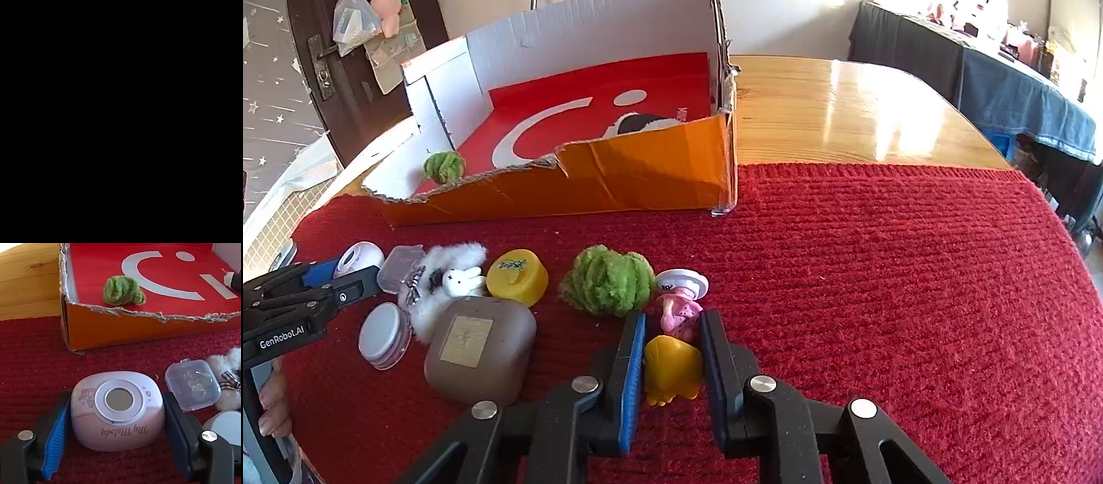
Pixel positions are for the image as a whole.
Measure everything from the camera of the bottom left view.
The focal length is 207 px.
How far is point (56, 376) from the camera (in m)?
0.143
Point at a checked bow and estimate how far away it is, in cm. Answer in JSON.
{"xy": [240, 383], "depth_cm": 11.9}
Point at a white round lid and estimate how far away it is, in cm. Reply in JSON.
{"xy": [230, 429], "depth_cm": 10.2}
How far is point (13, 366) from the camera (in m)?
0.146
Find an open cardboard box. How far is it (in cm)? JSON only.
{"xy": [167, 327], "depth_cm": 14.3}
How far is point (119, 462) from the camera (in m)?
0.106
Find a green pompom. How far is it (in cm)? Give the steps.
Location: (122, 291)
Opposite edges: (102, 292), (140, 289)
Size in the image = sqrt((140 - 102)**2 + (292 - 289)**2) = 38 px
Physical size ~ 3.5 cm
Depth = focal length * physical size / size in the image = 207 * 3.5 / 38 = 19.1 cm
